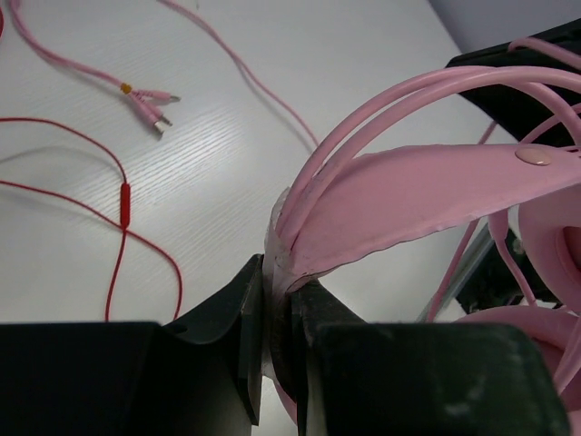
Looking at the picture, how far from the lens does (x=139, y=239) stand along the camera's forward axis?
1.170 feet

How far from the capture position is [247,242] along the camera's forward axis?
0.409 metres

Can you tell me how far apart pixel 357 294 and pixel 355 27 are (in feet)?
1.382

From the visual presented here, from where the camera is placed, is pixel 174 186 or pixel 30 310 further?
pixel 174 186

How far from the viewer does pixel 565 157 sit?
0.394 ft

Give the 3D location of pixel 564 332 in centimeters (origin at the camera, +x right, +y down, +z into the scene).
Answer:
(15.4, 6.2, 19.9)

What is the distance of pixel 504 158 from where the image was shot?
0.123 metres

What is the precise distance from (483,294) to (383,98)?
533mm

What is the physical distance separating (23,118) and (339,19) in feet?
1.486

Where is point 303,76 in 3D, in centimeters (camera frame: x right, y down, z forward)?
(1.5, -20.5, 49.6)

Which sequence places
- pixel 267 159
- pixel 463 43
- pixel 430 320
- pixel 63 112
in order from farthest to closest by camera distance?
pixel 463 43 > pixel 430 320 > pixel 267 159 > pixel 63 112

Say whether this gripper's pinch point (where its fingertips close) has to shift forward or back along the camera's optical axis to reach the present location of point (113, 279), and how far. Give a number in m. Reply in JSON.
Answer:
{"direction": "forward", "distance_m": 0.188}

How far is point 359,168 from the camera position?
129 millimetres

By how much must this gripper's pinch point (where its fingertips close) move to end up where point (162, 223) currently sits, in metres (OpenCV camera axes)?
(-0.131, -0.015, 0.221)

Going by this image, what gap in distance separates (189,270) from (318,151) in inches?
11.03

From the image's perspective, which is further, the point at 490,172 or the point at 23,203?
the point at 23,203

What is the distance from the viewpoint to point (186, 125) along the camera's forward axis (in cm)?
40.5

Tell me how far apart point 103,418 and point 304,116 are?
48.1 cm

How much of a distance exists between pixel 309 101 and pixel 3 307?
409 mm

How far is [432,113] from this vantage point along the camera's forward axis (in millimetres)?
607

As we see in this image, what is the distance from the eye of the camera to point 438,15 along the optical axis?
0.690 metres

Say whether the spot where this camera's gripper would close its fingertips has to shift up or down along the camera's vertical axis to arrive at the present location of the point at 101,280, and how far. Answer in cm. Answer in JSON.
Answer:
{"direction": "down", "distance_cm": 3.8}

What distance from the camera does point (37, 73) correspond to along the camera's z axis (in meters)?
0.346

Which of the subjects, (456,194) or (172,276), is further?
(172,276)

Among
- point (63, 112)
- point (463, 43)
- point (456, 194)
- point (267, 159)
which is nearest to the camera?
point (456, 194)

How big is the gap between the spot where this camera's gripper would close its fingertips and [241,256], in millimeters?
258

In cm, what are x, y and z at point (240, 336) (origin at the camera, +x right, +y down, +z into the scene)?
(-1.2, 2.5, 8.0)
